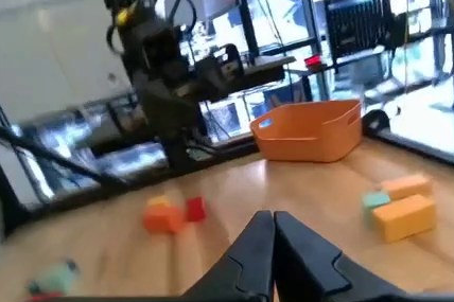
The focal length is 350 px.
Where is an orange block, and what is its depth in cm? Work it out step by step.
Location: (404, 217)
Edge pixels: (378, 226), (435, 208)
Size in the image = √((435 - 378)² + (226 - 208)²) = 60 px
True size ≈ 6.4 cm
Distance from the camera = focal length × true size / size in the image = 350 × 6.4 / 60 = 37.3 cm
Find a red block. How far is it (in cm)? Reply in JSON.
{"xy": [195, 202], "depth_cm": 56.7}
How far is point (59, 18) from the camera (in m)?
2.867
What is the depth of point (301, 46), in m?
3.545
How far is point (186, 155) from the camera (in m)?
0.755
